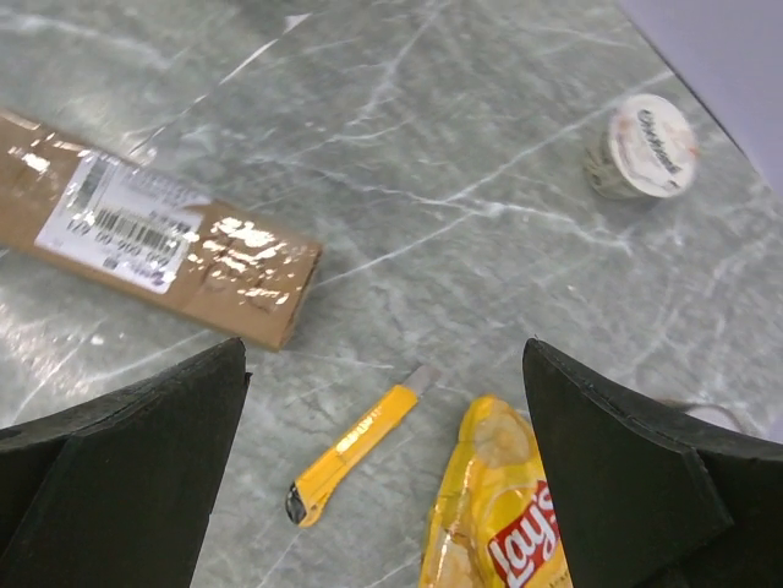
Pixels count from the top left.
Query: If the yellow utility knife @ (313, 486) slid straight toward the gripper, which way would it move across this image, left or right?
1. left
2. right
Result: 2. right
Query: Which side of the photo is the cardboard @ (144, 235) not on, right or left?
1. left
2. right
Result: 2. right
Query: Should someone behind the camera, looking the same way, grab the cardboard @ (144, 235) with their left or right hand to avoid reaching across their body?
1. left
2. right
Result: 1. left
